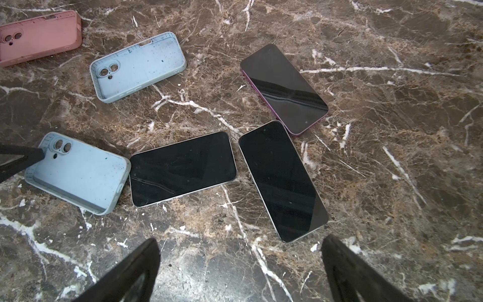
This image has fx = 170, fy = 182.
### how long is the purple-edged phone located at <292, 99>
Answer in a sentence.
The longest measurement of the purple-edged phone located at <292, 99> is around 5.7 inches.

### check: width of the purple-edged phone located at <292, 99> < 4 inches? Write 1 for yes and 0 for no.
1

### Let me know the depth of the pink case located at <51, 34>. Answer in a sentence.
The distance between the lens and the pink case located at <51, 34> is 12.0 inches.

